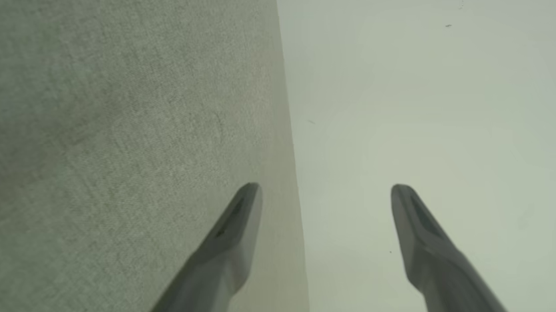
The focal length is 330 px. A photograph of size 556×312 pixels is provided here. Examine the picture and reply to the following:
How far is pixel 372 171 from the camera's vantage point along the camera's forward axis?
708 millimetres

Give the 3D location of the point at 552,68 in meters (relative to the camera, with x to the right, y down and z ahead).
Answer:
(0.493, -0.161, 0.530)

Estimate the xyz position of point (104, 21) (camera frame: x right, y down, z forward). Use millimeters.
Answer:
(-69, -54, 141)

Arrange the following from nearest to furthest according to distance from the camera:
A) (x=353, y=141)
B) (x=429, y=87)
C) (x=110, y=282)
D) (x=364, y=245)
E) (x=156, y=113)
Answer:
(x=110, y=282) → (x=156, y=113) → (x=429, y=87) → (x=353, y=141) → (x=364, y=245)

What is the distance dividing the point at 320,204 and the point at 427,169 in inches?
10.32

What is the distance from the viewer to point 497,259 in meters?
0.69

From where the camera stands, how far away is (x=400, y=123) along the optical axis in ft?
2.10

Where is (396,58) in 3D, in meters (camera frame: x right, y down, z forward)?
(0.218, -0.179, 0.584)

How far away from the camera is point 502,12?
51.3 cm

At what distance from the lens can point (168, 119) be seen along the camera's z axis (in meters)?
0.18

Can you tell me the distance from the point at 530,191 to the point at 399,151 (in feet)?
1.01

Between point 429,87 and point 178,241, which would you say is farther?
point 429,87

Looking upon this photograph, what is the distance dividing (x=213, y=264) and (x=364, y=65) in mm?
588

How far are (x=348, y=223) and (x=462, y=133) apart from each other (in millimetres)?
337

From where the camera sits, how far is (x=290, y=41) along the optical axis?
0.61m

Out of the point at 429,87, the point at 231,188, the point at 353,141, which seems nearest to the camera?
the point at 231,188

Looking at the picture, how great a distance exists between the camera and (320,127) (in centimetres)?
68.1

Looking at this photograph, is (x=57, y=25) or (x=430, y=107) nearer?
(x=57, y=25)

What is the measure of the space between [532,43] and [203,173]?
2.020 ft

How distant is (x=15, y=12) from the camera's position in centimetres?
11.1

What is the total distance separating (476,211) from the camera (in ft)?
2.26

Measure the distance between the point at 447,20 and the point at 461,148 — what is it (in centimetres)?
25.4

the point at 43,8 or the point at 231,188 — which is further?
the point at 231,188
